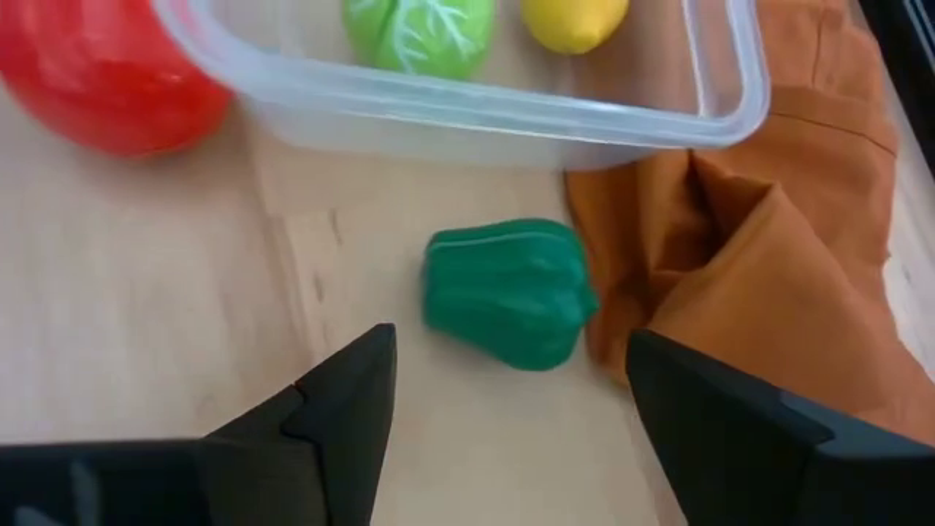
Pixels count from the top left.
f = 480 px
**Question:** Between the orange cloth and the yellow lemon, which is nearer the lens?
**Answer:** The orange cloth.

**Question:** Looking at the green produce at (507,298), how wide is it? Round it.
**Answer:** 5 cm.

